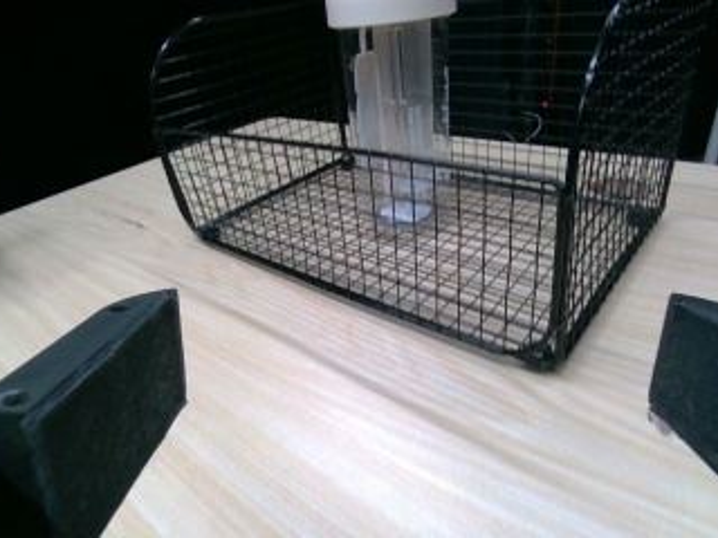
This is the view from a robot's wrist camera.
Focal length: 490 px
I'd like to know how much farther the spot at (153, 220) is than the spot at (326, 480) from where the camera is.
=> 27.4 centimeters.
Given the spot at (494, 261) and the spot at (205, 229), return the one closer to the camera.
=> The spot at (494, 261).
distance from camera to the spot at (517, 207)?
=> 40.2 centimeters.
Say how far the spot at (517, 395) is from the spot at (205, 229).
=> 29.9 centimeters.
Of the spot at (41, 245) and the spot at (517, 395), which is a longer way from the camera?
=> The spot at (41, 245).
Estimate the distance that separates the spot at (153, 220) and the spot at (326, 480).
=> 36.0 centimeters.
